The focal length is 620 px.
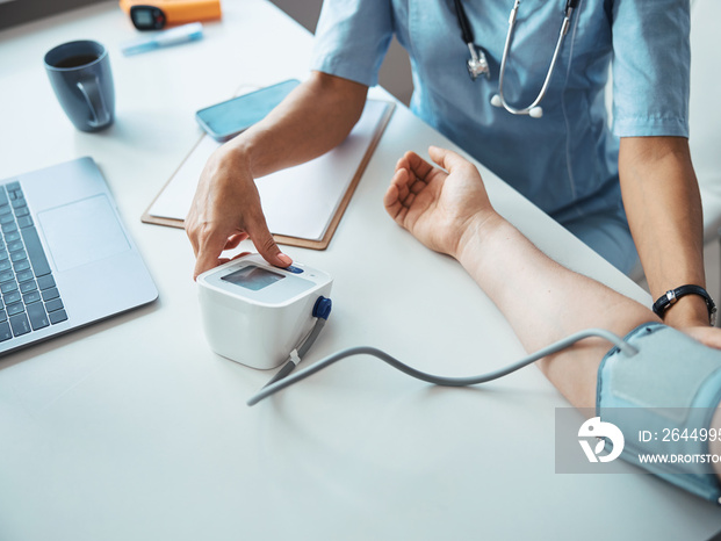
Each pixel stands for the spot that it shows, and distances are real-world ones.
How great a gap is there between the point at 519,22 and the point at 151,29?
73 centimetres

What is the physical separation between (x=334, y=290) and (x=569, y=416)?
0.28 metres

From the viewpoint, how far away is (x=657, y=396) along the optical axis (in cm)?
50

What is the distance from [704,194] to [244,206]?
793 mm

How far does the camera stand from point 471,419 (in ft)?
1.88

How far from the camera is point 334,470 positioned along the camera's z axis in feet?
1.78

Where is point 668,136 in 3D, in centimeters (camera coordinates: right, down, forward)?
(38, -17, 77)

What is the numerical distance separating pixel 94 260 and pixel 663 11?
0.76 m

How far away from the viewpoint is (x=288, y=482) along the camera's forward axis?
1.76 feet

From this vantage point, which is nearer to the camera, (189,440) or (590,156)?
(189,440)

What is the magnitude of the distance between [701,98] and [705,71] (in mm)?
42

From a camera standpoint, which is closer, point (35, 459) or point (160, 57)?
point (35, 459)

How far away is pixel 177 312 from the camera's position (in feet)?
2.29

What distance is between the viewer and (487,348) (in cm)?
63

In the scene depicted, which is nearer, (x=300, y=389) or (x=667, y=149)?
(x=300, y=389)

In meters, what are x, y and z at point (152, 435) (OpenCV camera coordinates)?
(-0.19, 0.15, 0.58)

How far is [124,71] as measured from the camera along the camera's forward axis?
1110 millimetres

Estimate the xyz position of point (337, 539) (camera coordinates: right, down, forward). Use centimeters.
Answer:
(-2, 22, 50)

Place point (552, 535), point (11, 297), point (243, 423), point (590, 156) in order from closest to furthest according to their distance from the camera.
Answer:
point (552, 535), point (243, 423), point (11, 297), point (590, 156)

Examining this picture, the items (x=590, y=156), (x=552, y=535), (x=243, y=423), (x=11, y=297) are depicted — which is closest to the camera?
(x=552, y=535)

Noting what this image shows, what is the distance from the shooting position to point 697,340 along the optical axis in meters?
0.53

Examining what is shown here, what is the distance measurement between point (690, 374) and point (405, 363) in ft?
0.83

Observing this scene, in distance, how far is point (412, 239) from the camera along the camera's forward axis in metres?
0.76
